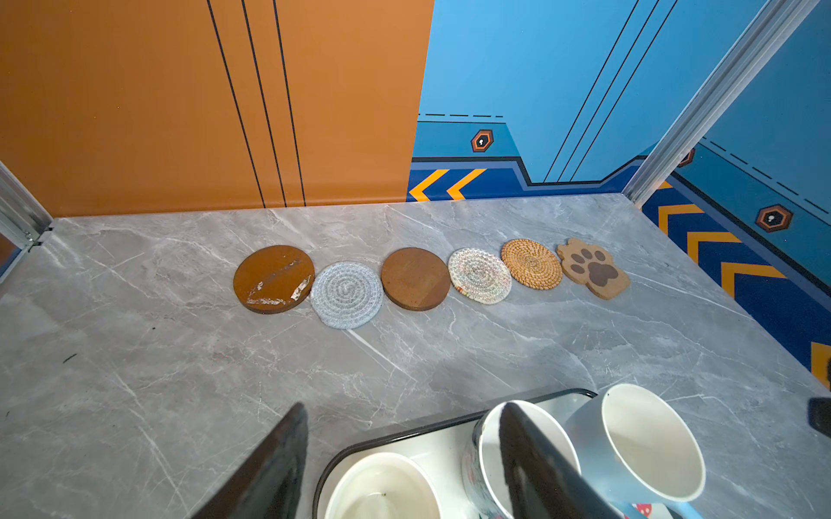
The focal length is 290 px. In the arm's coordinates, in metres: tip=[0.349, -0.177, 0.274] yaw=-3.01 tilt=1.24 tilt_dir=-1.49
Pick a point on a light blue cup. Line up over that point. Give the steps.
Light blue cup: at (636, 446)
Spot straight below the gripper: (363, 510)
Gap right in the picture ≈ 0.264 m
Gap up in the picture ≈ 0.041 m
Picture right, in the arm's axes = (cos(yaw), sin(yaw)) = (cos(-3.01), sin(-3.01)) = (-0.991, -0.131)
Picture up, in the arm's axes = (-sin(yaw), cos(yaw)) = (0.131, -0.991)
Move = gap right * picture right + gap up * picture up = 0.264 * (-0.991, -0.131) + 0.041 * (0.131, -0.991) = (-0.256, -0.075) m
Goal = tip + move = (0.349, -0.177) + (-0.256, -0.075) = (0.093, -0.252) m
Length of the move = sqrt((-0.256)^2 + (-0.075)^2) = 0.267 m
Already lined up (within 0.02 m)? 0.267 >= 0.02, so no
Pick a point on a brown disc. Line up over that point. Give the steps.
Brown disc: at (275, 274)
Spot straight below the gripper: (363, 510)
Gap right in the picture ≈ -0.149 m
Gap up in the picture ≈ 0.248 m
Picture right, in the arm's axes = (cos(yaw), sin(yaw)) = (cos(-3.01), sin(-3.01)) = (-0.991, -0.131)
Picture up, in the arm's axes = (-sin(yaw), cos(yaw)) = (0.131, -0.991)
Move = gap right * picture right + gap up * picture up = -0.149 * (-0.991, -0.131) + 0.248 * (0.131, -0.991) = (0.180, -0.226) m
Goal = tip + move = (0.349, -0.177) + (0.180, -0.226) = (0.529, -0.403) m
Length of the move = sqrt(0.180^2 + (-0.226)^2) = 0.289 m
Already lined up (within 0.02 m)? 0.289 >= 0.02, so no
